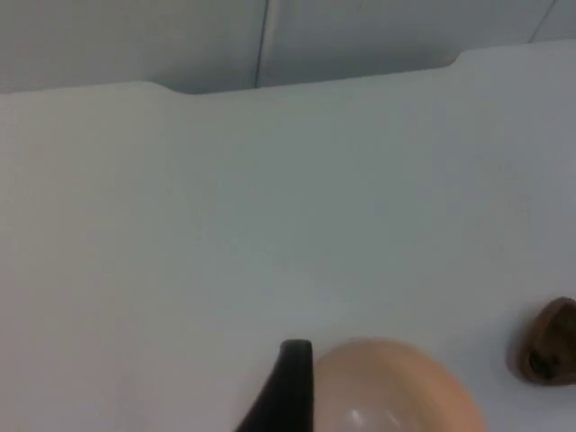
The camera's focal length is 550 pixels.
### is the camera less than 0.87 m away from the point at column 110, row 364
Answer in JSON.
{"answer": true}

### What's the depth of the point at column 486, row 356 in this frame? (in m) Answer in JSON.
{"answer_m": 0.497}

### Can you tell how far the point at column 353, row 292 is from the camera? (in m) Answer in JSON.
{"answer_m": 0.509}

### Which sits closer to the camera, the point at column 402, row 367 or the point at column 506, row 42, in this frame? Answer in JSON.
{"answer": "point at column 402, row 367"}

